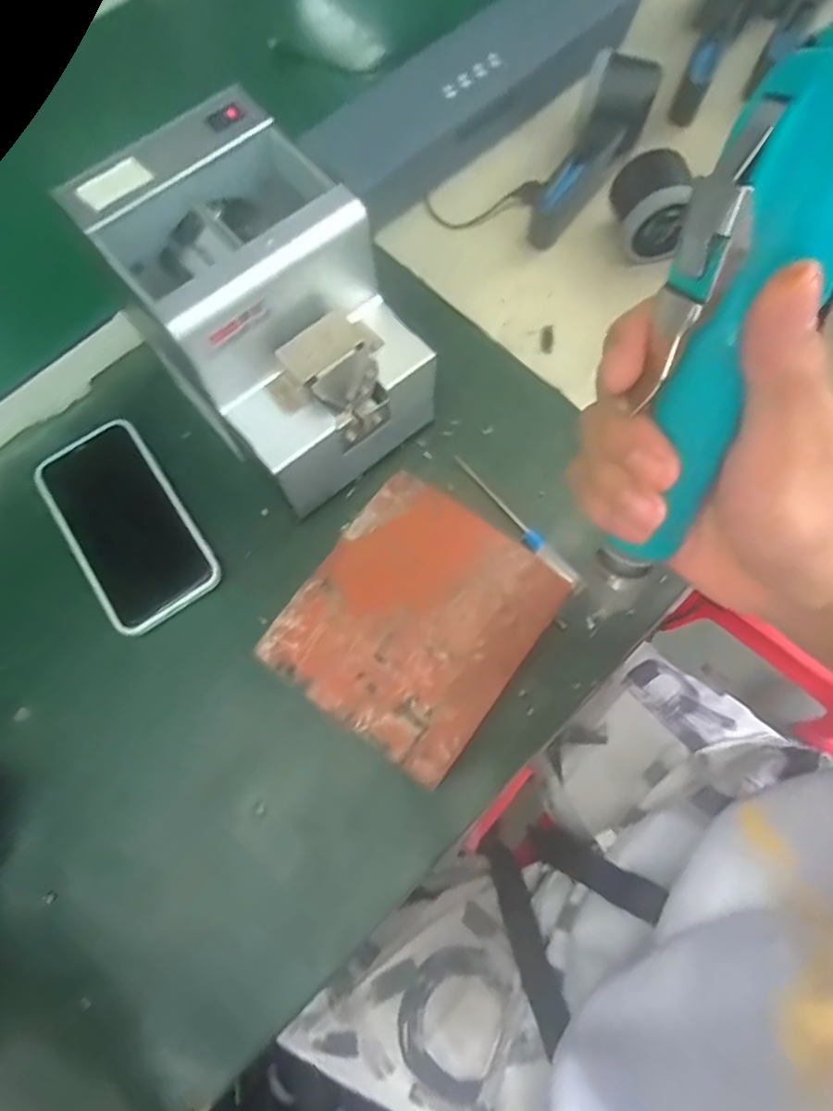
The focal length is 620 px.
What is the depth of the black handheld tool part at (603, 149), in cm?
49.3
